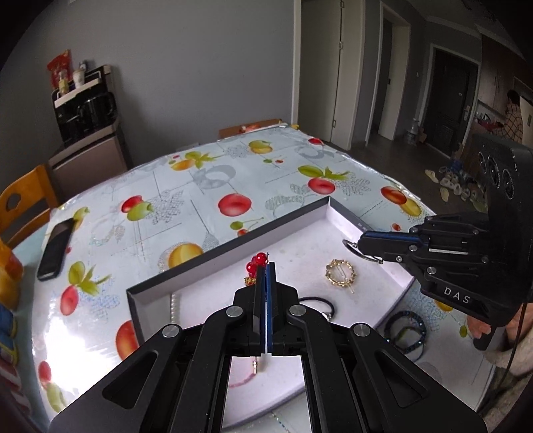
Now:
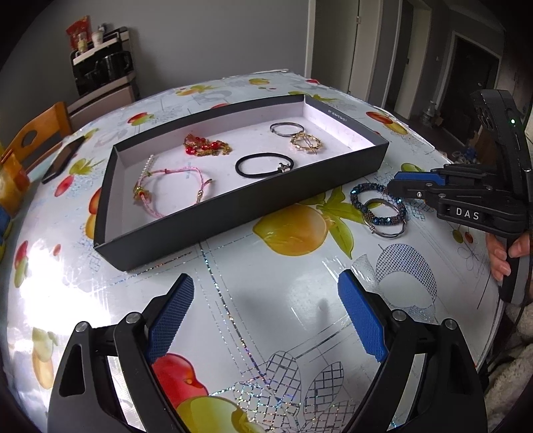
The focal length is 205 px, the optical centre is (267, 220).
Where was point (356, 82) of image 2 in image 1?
[342, 111]
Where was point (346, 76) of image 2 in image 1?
[331, 106]
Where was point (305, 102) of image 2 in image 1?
[329, 204]
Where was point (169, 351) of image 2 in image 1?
out of view
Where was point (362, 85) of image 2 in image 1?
[348, 114]
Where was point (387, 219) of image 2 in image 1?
[412, 347]
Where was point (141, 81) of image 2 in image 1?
[126, 127]
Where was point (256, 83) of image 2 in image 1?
[258, 150]
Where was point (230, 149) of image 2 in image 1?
hidden
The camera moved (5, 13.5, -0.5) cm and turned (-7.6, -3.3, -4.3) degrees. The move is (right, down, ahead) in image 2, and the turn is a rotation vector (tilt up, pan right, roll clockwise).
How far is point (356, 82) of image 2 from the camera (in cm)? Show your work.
Match in image 1: (342, 111)
Lens distortion: too large to triangulate
Depth ~ 176.3 cm
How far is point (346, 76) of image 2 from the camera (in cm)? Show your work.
Match in image 1: (331, 106)
Lens distortion: too large to triangulate
Depth ~ 179.9 cm
